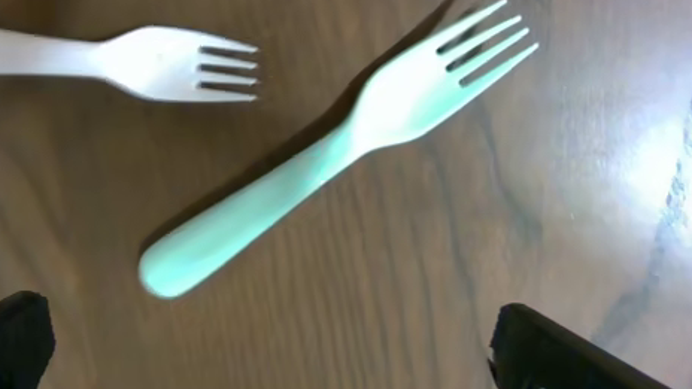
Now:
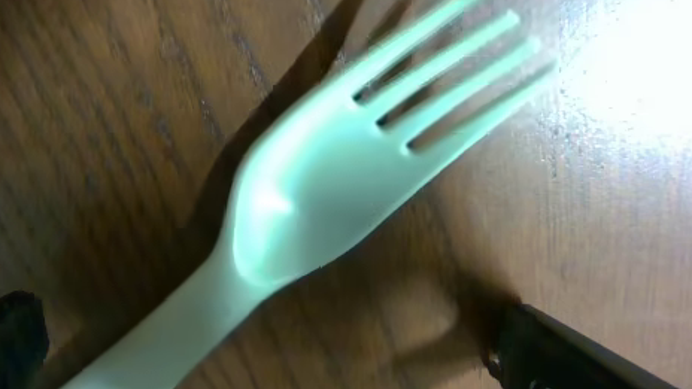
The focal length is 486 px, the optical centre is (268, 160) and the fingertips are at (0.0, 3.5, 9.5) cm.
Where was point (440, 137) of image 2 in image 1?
[476, 78]
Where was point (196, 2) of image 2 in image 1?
[379, 14]
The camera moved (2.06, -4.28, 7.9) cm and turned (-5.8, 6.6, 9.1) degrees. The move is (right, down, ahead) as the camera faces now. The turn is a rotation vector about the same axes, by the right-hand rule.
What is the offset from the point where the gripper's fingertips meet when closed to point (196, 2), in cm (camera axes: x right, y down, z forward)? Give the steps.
In image 1: (379, 14)
Lens distortion: small
Without the rotation = (379, 14) rotated by (5.8, -6.6, -9.1) degrees = (296, -50)
Shift in x = 296 - 196 = 100 px
Pixels from centre = 296 - 268 = 28 px
Depth = (focal length * move right - pixels from centre * move ahead) / shift = (486 * 2.06 - 28 * 7.9) / 100 = (1001.16 - 221.2) / 100 = 779.96 / 100 = 7.8 cm
Right of the camera = (x - centre x) * depth / focal length = (196 - 268) * 7.8 / 486 = -1.2 cm
Down from the camera = (y - centre y) * depth / focal length = (2 - 160) * 7.8 / 486 = -2.5 cm
From the fingertips = (right, down, depth) - fingertips = (-1.2, -2.5, 7.8) - (0.0, 3.5, 9.5) = (-1.2, -6.0, -1.7) cm
Would closing now pinch that exact spot? no
